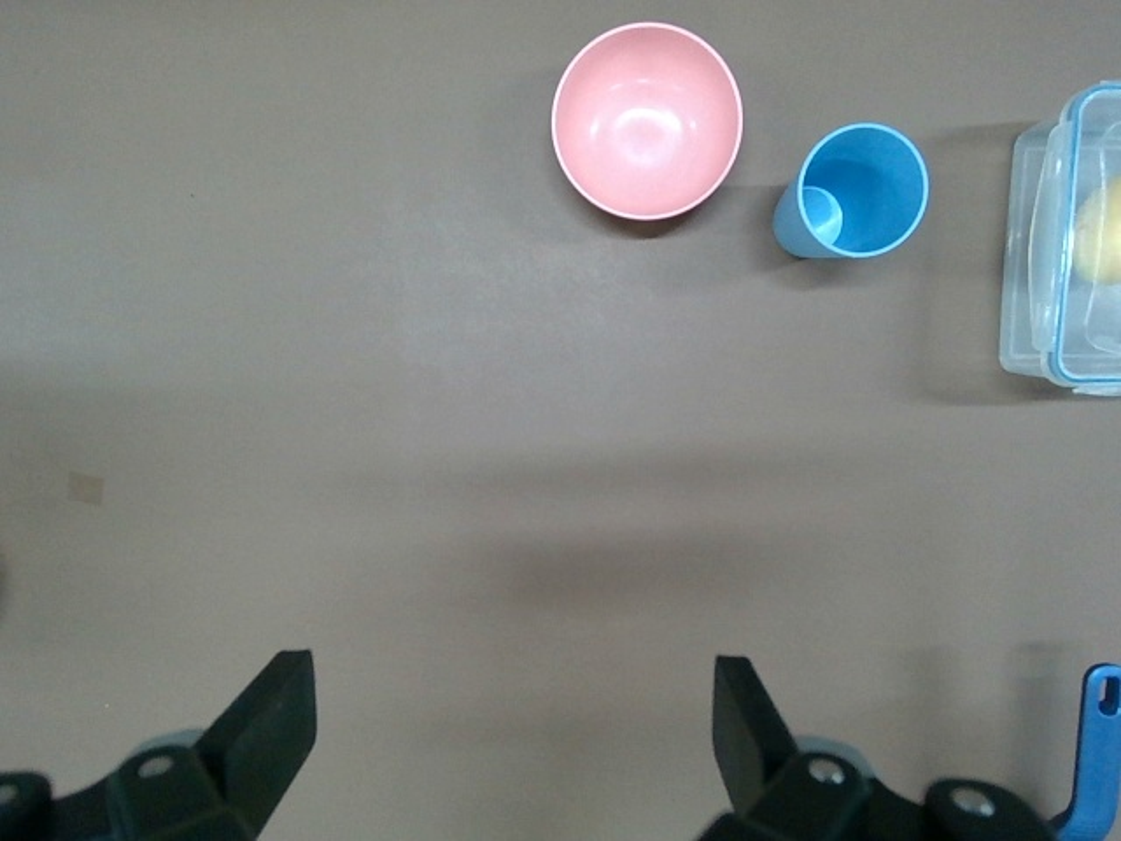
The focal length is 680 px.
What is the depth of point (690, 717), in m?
0.580
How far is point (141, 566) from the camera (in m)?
0.575
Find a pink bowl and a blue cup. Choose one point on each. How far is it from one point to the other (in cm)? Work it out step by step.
Pink bowl: at (648, 109), depth ≈ 51.5 cm
Blue cup: at (853, 202), depth ≈ 50.9 cm
Gap in the image plane ≈ 17.0 cm
Depth gap = 51.5 - 50.9 = 0.6 cm
Distance = √(gap in the image plane² + depth gap²) = √(17.0² + 0.6²) = 17.0 cm
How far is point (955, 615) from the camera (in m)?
0.565
